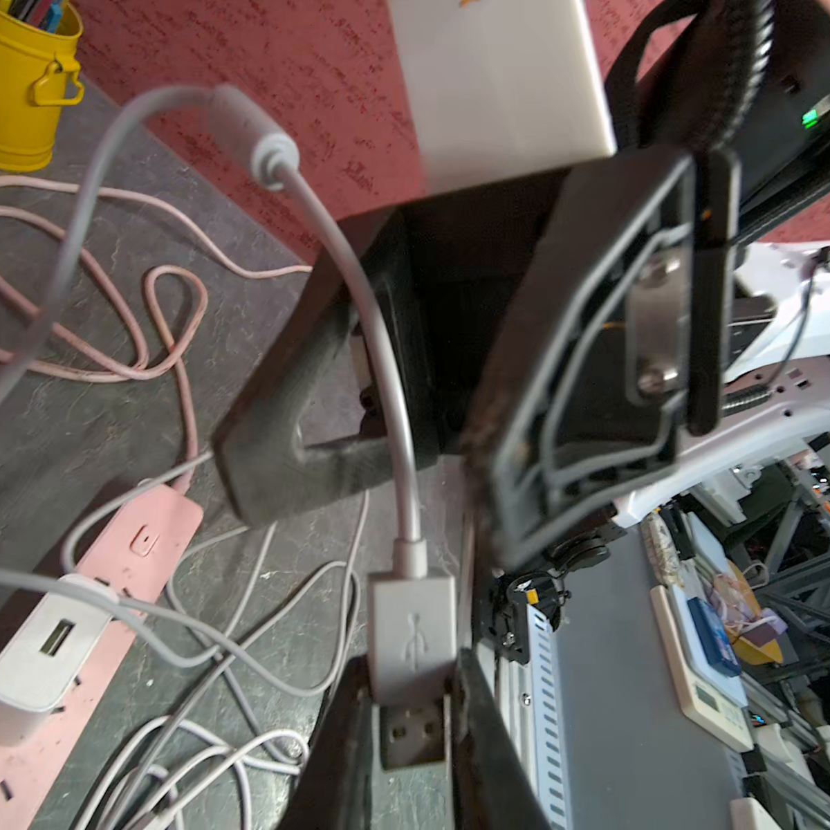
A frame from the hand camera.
| TCP vertical move in camera frame for the grey USB plug located at 411,624 | Up |
